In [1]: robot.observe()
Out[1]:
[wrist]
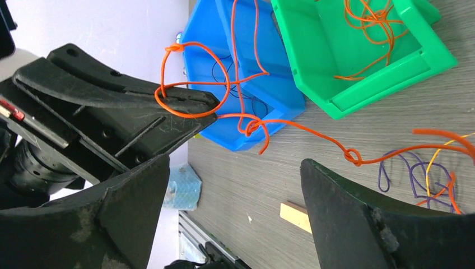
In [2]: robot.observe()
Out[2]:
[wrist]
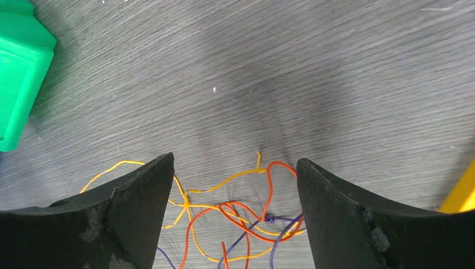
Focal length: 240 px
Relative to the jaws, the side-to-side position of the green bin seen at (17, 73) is 16 centimetres to the left.
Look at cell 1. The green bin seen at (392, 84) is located 18 centimetres from the end effector's fingertips.
